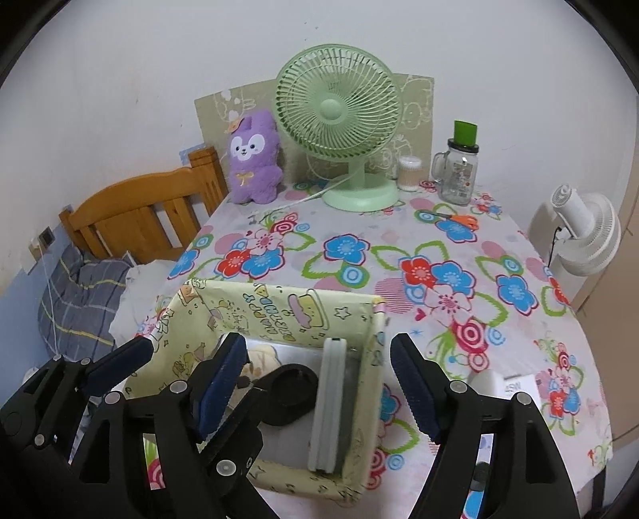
1. Given pixel column 391, row 452 and pixel column 160, row 145, return the one farther from the camera. Reply in plain English.
Pixel column 160, row 145 is the farther one.
2. Given pixel column 312, row 245 and pixel column 300, row 428, return the one farther from the camera. Reply in plain English.
Pixel column 312, row 245 is the farther one.
3. Given pixel column 170, row 173 and pixel column 334, row 325, return the one farther from the camera. Reply in plain English.
Pixel column 170, row 173 is the farther one.
